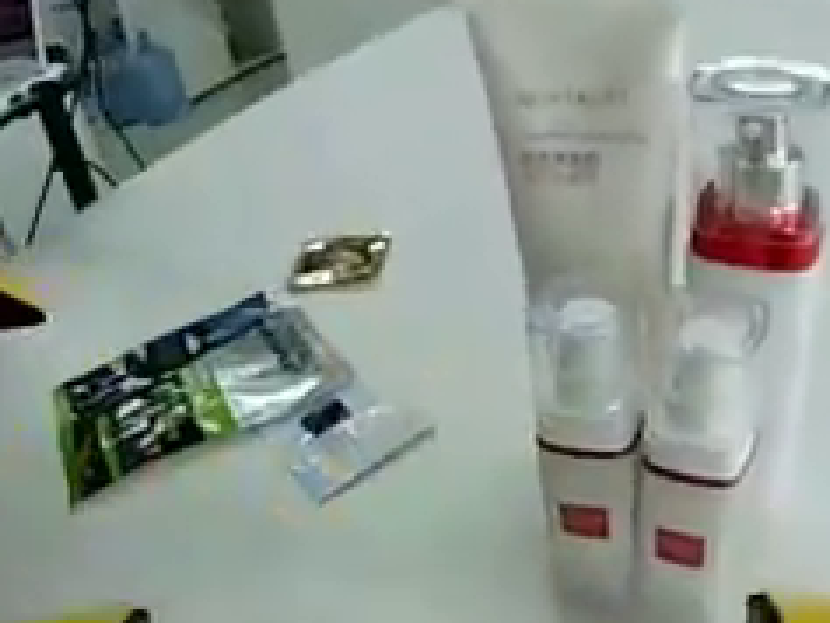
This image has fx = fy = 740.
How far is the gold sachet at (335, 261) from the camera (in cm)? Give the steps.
Real size ~ 6.4 cm
Opposite edges: (293, 266), (388, 257)
Apparent size = sqrt((388 - 293)**2 + (266 - 257)**2) = 95 px
Depth = focal length * real size / apparent size = 740 * 6.4 / 95 = 49.9 cm
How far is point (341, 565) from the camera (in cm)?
26.9
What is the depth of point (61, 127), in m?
0.773
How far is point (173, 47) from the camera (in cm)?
348.0
